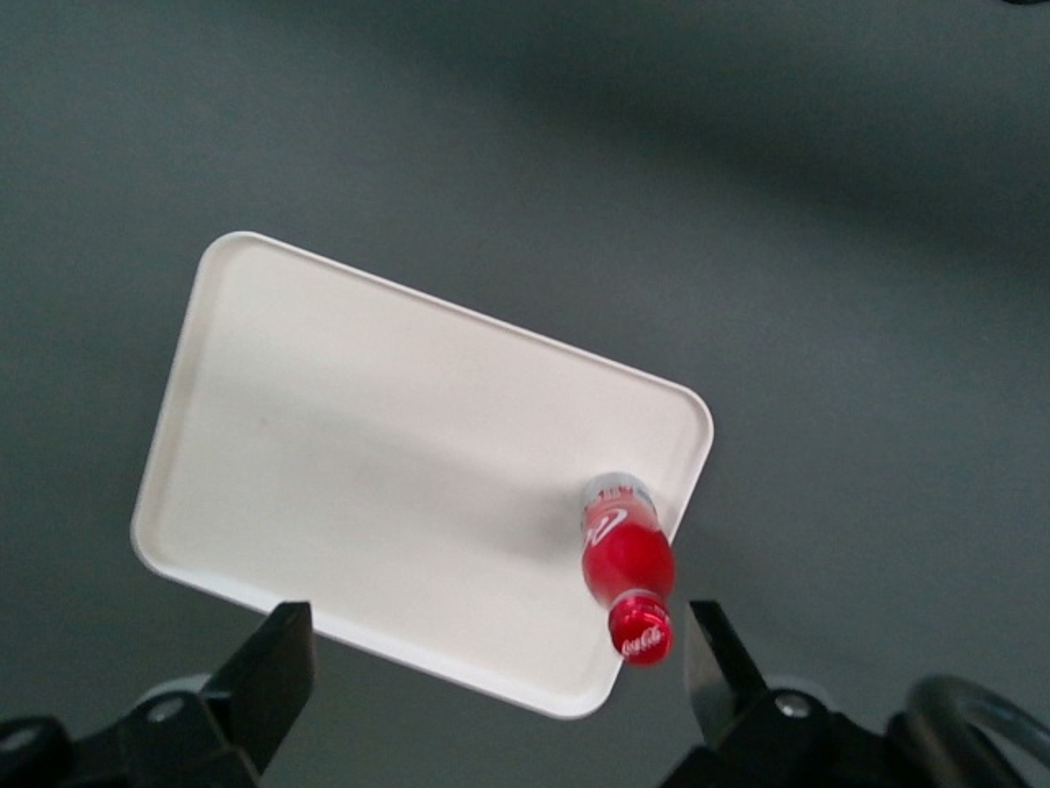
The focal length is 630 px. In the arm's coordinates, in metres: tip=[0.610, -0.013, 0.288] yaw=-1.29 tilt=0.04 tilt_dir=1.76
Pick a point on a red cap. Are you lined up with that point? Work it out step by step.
Red cap: at (640, 623)
Going straight down, the gripper lands at: (537, 416)
Error right in the picture ≈ 0.052 m
Error up in the picture ≈ -0.066 m
Picture right, in the arm's axes = (cos(yaw), sin(yaw)) = (cos(-1.29), sin(-1.29)) = (0.277, -0.961)
Picture up, in the arm's axes = (-sin(yaw), cos(yaw)) = (0.961, 0.277)
Move = error right · picture right + error up · picture up = 0.052 · (0.277, -0.961) + (-0.066) · (0.961, 0.277) = (-0.049, -0.068) m
New position = tip + move = (0.610, -0.013) + (-0.049, -0.068) = (0.561, -0.081) m
Distance to move = √((-0.049)² + (-0.068)²) = 0.084 m
Lined up (within 0.02 m)? 0.084 ≥ 0.02, so no
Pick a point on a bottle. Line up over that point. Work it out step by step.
Bottle: at (629, 558)
Going straight down, the gripper lands at: (537, 416)
Error right in the picture ≈ 0.051 m
Error up in the picture ≈ -0.053 m
Picture right, in the arm's axes = (cos(yaw), sin(yaw)) = (cos(-1.29), sin(-1.29)) = (0.277, -0.961)
Picture up, in the arm's axes = (-sin(yaw), cos(yaw)) = (0.961, 0.277)
Move = error right · picture right + error up · picture up = 0.051 · (0.277, -0.961) + (-0.053) · (0.961, 0.277) = (-0.037, -0.064) m
New position = tip + move = (0.610, -0.013) + (-0.037, -0.064) = (0.573, -0.077) m
Distance to move = √((-0.037)² + (-0.064)²) = 0.074 m
Lined up already (within 0.02 m)? 0.074 ≥ 0.02, so no
